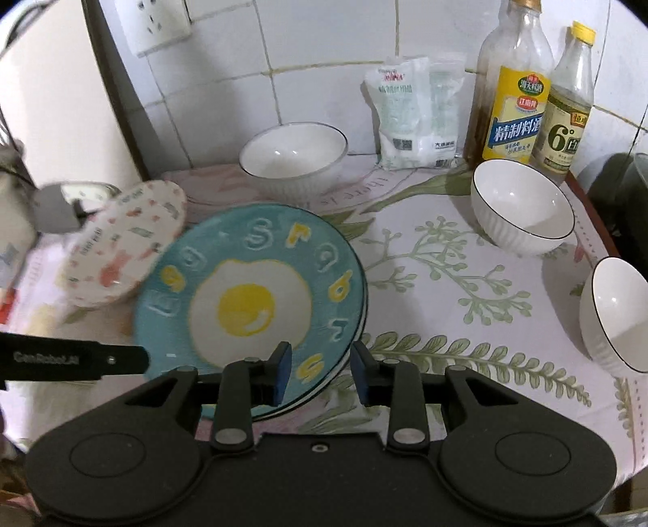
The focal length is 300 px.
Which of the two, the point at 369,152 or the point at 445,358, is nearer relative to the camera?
the point at 445,358

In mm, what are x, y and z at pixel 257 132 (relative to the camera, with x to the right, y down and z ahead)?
(-86, -202, 371)

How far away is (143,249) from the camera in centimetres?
32.8

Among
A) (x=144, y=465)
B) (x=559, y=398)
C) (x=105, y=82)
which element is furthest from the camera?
(x=105, y=82)

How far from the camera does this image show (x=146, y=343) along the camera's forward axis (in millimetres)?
221

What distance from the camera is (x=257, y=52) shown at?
27.3cm

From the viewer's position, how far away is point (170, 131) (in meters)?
0.36

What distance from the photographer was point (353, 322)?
0.679 ft

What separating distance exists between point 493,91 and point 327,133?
216mm

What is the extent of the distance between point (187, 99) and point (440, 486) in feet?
1.44

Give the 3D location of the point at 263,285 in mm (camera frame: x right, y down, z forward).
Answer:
(-50, 4, 265)

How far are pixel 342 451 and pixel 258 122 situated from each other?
1.314 feet

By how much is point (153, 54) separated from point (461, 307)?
45.4cm

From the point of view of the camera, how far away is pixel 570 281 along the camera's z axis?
249 millimetres

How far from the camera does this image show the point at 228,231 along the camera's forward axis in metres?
0.29

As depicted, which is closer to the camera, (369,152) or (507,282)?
(507,282)

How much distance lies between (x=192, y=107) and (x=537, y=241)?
43.0 cm

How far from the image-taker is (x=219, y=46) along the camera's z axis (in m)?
0.26

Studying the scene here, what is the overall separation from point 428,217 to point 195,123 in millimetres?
331

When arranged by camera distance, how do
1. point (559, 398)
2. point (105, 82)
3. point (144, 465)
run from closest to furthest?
point (144, 465)
point (559, 398)
point (105, 82)

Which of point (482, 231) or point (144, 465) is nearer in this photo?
point (144, 465)

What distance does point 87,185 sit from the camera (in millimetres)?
345

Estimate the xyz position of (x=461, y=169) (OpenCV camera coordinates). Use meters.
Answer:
(0.189, -0.149, 0.353)
